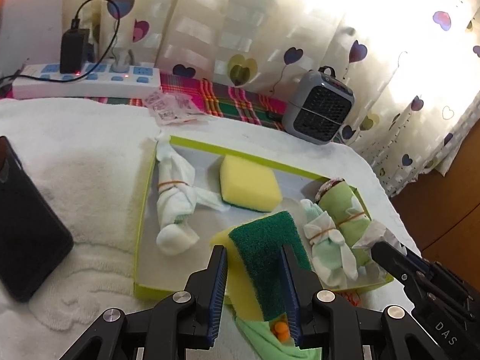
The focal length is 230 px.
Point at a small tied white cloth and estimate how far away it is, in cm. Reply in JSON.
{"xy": [328, 245], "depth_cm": 23.0}
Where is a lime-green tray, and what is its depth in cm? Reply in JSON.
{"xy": [142, 214], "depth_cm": 15.5}
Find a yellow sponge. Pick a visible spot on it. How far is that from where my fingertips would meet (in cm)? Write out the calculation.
Where the fingertips would meet: pixel (250, 252), depth ~ 13.1 cm
Yellow sponge: pixel (250, 184), depth ~ 22.8 cm
Forward = object depth - fingertip depth = 22.8 - 13.1 = 9.7 cm
Right of the fingertips ~ 0.0 cm
Down from the fingertips ~ -4.1 cm
Straight-line distance = sqrt(forward**2 + right**2 + down**2) = sqrt(9.7**2 + 0.0**2 + (-4.1)**2) = 10.5 cm
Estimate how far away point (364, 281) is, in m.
0.25
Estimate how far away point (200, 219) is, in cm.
21.1
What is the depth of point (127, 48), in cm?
31.1
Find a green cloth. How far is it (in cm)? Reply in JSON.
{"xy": [290, 359], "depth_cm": 15.1}
